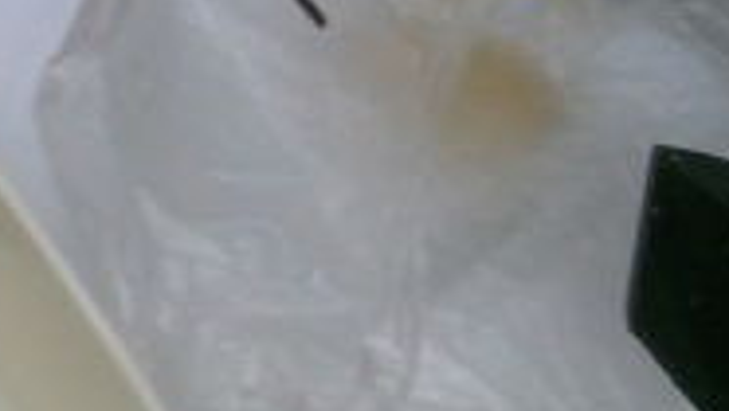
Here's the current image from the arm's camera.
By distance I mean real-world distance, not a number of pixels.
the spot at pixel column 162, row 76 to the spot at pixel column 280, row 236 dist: 86 millimetres
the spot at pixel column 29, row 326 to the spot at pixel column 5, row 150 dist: 128 millimetres
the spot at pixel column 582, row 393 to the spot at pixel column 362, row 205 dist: 99 millimetres
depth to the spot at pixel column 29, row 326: 221 millimetres
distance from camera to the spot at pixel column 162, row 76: 345 millimetres
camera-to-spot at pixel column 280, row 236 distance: 323 millimetres
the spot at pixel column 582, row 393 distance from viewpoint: 312 millimetres
